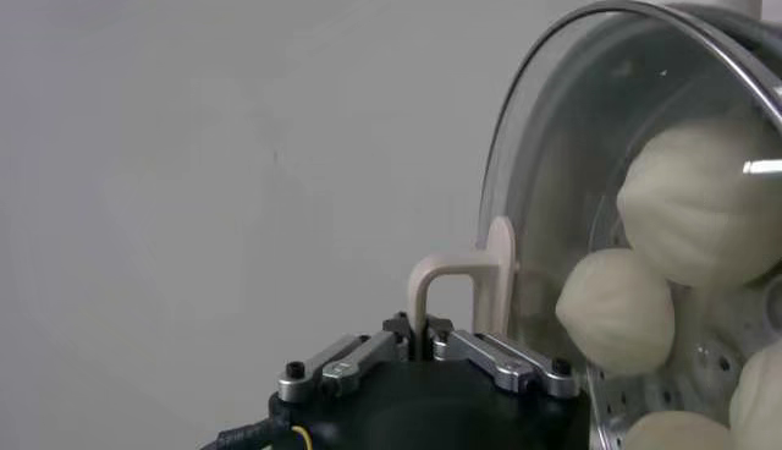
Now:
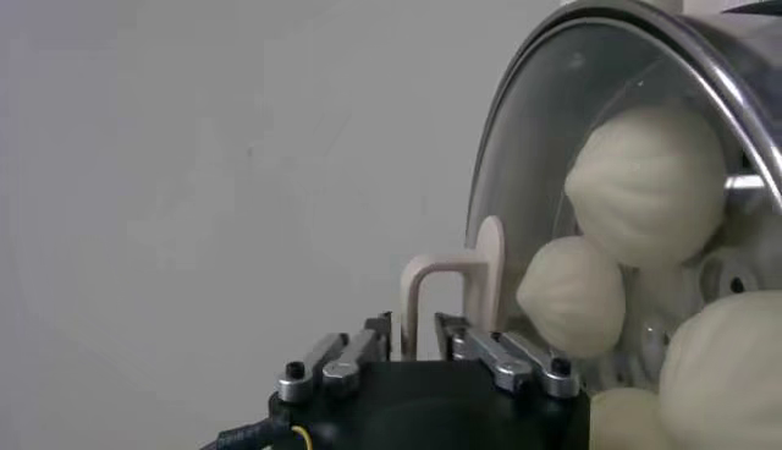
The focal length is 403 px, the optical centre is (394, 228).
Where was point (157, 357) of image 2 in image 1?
[179, 354]
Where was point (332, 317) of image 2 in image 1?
[352, 318]
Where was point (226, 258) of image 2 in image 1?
[250, 258]
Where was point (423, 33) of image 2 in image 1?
[453, 33]
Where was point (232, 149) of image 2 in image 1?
[258, 149]
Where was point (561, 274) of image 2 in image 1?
[606, 288]
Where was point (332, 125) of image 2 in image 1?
[359, 125]
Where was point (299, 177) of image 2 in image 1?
[325, 178]
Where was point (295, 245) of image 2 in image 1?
[318, 246]
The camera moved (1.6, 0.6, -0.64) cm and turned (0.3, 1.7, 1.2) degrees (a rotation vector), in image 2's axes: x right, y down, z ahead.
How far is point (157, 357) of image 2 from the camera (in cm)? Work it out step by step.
Match in image 1: (179, 354)
Lens distortion: small
With the camera's turn undone = (179, 354) rotated by (-0.3, -1.7, -1.2) degrees = (166, 363)
Shift in x = 166 - 157 = 9 px, too small to triangulate
Depth ≈ 50.1 cm
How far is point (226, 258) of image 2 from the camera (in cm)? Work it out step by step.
Match in image 1: (250, 258)
Lens distortion: small
With the camera's turn undone = (250, 258) rotated by (-0.3, -1.7, -1.2) degrees = (237, 264)
Shift in x = 237 - 226 = 11 px
Pixels from centre = 237 - 394 = -157 px
Depth = (focal length · move right - pixels from centre · move ahead) / shift = (403 · 1.6 - (-157) · (-0.64)) / 11 = (644.8 - 100.48) / 11 = 544.32 / 11 = 49.5 cm
